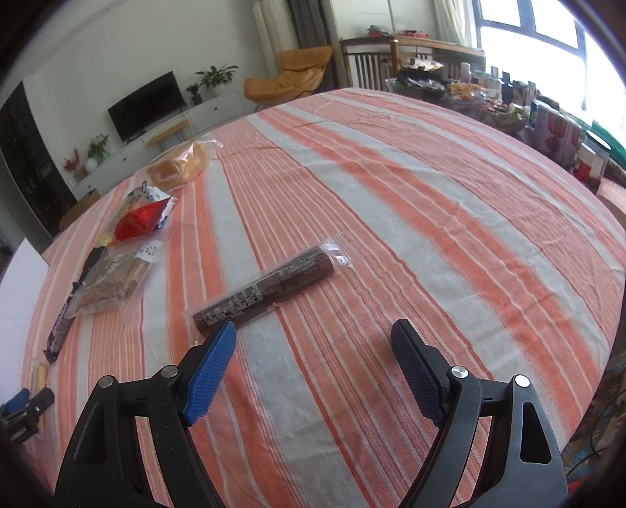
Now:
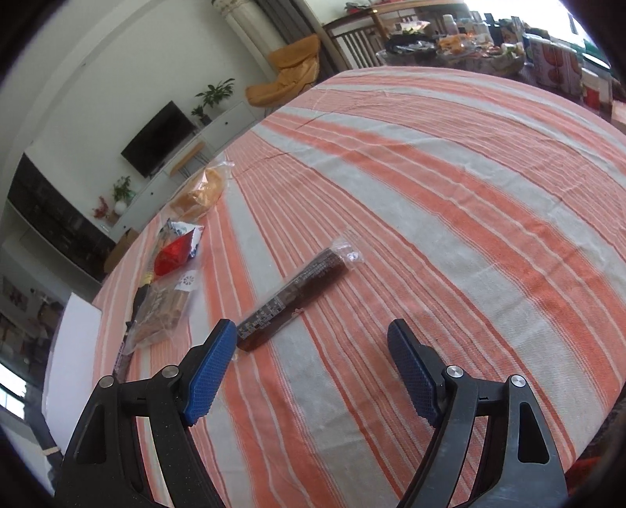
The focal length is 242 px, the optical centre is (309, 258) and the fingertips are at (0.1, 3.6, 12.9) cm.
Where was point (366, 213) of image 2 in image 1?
[358, 223]
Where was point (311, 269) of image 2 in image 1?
[298, 264]
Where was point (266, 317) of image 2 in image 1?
[240, 306]
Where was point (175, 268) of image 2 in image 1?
[138, 235]
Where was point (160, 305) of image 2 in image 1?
[115, 271]
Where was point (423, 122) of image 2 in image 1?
[424, 153]
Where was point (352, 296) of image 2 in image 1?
[335, 300]
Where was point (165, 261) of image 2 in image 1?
[130, 225]
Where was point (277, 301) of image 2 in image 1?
[255, 291]
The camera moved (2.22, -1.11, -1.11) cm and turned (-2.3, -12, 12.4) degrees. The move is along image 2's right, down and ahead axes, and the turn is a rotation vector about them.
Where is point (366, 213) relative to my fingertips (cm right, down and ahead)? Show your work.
In image 1: (358, 223)
Lens distortion: small
With the camera's turn undone = (358, 223) rotated by (2.3, 12, -12.4) degrees = (403, 194)
Disparity in x = 403 − 366 = 37 px
Pixels from centre = 403 − 309 = 94 px
Depth = (focal length × move right − pixels from centre × move ahead) ÷ disparity = (242 × 2.22 − 94 × (-1.11)) ÷ 37 = (537.24 − (-104.34)) ÷ 37 = 641.58 ÷ 37 = 17.3 cm
Right of the camera ≈ 4.2 cm
Down from the camera ≈ -3.3 cm
Offset = (right, down, depth) − fingertips = (4.2, -3.3, 17.3) − (0.1, 3.6, 12.9) = (4.1, -6.9, 4.4) cm
Between the fingers? no
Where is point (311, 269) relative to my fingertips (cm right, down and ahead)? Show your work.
In image 1: (298, 264)
Lens distortion: small
With the camera's turn undone = (298, 264) rotated by (2.3, 12, -12.4) degrees = (349, 251)
Disparity in x = 349 − 311 = 38 px
Pixels from centre = 349 − 309 = 40 px
Depth = (focal length × move right − pixels from centre × move ahead) ÷ disparity = (242 × 2.22 − 40 × (-1.11)) ÷ 38 = (537.24 − (-44.4)) ÷ 38 = 581.64 ÷ 38 = 15.3 cm
Right of the camera = (x − centre x) × depth ÷ focal length = (311 − 309) × 15.3 ÷ 242 = 0.1 cm
Down from the camera = (y − centre y) × depth ÷ focal length = (269 − 258) × 15.3 ÷ 242 = 0.7 cm
Offset = (right, down, depth) − fingertips = (0.1, 0.7, 15.3) − (0.1, 3.6, 12.9) = (0.0, -2.9, 2.4) cm
Between the fingers? no
